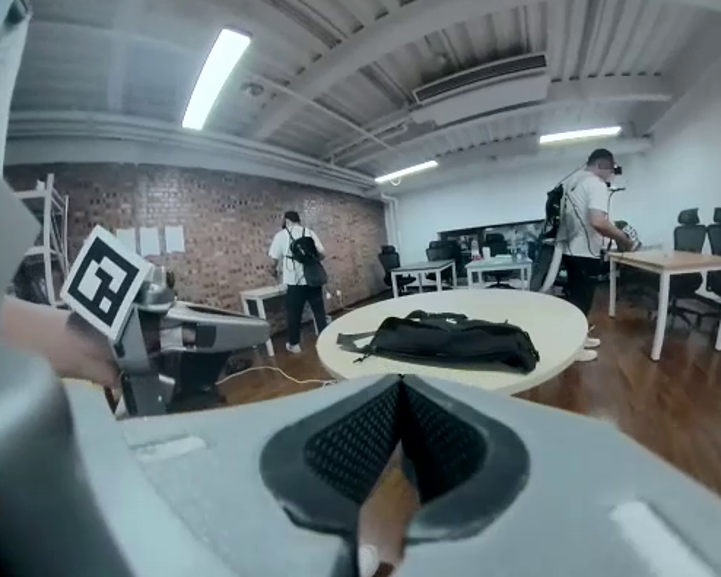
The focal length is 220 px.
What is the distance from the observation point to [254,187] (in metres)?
2.94

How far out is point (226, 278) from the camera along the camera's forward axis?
2.75 metres

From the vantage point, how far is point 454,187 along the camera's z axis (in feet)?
13.86

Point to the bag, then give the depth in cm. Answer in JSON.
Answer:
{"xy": [447, 339], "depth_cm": 48.1}

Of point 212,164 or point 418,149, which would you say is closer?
point 212,164

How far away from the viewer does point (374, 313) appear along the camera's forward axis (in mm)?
1059

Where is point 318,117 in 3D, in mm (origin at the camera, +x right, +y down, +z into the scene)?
(-649, -2242, 2484)

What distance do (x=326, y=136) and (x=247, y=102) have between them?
1304mm

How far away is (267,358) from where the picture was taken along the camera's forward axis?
255.1 cm

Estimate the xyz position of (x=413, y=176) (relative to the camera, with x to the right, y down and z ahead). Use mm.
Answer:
(1068, -2380, 4196)

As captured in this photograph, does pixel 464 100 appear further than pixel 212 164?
No

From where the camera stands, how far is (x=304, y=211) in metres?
3.63

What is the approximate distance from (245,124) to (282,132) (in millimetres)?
524

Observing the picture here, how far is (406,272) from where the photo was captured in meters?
3.23

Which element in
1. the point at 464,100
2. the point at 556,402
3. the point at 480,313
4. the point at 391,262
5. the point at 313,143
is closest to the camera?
the point at 480,313

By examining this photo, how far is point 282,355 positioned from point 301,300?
2.297ft

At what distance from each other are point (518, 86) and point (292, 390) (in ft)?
12.09

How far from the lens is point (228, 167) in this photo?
101.36 inches
